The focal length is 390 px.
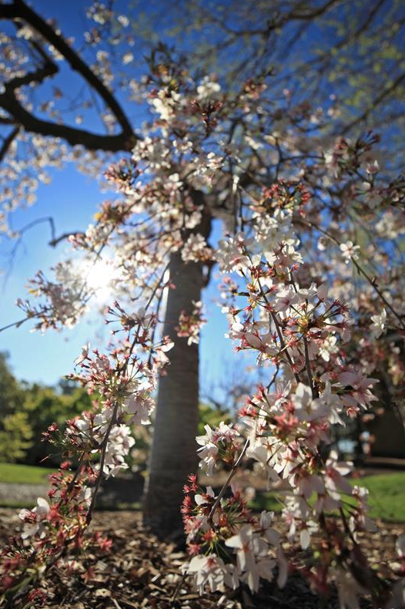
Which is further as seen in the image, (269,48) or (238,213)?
(269,48)

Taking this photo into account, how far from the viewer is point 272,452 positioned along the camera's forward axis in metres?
1.18

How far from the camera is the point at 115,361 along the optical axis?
1480 millimetres

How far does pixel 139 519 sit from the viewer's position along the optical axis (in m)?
3.59

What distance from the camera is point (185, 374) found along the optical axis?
324cm

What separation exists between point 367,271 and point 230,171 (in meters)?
2.18

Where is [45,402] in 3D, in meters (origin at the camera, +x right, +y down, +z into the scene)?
(-4.60, 2.86, 11.42)

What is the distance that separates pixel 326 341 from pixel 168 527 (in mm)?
2277

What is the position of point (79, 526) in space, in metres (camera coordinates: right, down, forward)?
(-0.39, 0.70, 1.25)

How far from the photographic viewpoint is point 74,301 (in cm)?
202

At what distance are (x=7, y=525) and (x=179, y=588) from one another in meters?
2.52

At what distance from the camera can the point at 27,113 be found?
160 inches

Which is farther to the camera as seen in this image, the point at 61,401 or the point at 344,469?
the point at 61,401

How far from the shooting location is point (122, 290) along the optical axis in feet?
7.53

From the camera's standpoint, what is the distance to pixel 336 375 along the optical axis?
46.4 inches

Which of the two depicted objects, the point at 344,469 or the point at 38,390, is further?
the point at 38,390

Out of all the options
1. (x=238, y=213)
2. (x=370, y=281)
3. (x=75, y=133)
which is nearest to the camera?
(x=370, y=281)

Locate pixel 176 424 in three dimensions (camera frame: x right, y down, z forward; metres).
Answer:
(-0.21, 0.95, 3.14)

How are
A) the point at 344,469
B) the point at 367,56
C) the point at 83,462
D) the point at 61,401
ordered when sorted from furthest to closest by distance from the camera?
1. the point at 61,401
2. the point at 367,56
3. the point at 83,462
4. the point at 344,469

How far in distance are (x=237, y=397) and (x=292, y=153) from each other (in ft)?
19.2

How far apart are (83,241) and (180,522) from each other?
7.36 feet

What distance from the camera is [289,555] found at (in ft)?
3.57

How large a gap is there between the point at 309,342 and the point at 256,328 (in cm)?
21
